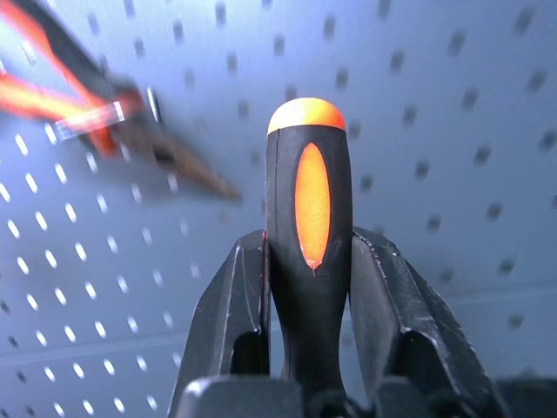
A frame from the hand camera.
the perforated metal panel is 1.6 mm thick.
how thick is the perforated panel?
1.6 mm

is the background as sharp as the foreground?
no, it's a bit blurry

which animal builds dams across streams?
a beaver

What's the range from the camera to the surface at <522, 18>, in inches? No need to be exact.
Close to 5 inches.

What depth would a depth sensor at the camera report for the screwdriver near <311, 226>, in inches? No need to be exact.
3 inches.

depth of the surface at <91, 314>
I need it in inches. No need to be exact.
It's 7 inches away.

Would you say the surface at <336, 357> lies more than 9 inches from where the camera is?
Nope

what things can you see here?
a handled tool, pliers, a perforated panel, gripper fingers

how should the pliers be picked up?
grip them by the handles and ease them clear of whatever is holding them up.

